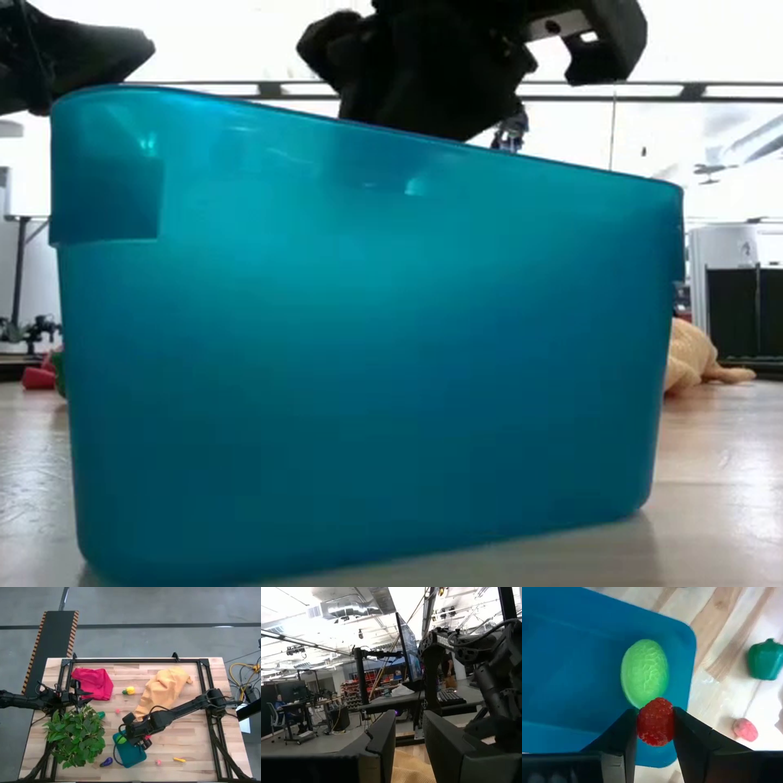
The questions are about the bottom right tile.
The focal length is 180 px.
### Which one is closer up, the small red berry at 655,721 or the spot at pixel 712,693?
small red berry at 655,721

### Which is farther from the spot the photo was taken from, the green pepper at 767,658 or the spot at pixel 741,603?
spot at pixel 741,603

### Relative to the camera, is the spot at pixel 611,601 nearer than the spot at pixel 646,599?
yes

